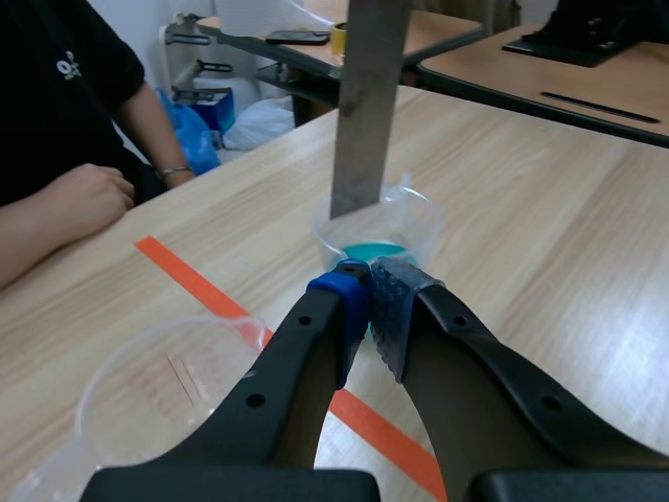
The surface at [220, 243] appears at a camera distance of 0.430 metres.
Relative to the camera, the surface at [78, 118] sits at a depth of 0.534 metres.
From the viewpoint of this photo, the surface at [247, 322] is 0.348 metres away.
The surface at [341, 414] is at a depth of 0.283 metres.
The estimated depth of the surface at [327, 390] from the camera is 0.085 metres.
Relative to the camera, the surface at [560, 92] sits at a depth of 0.653 metres.
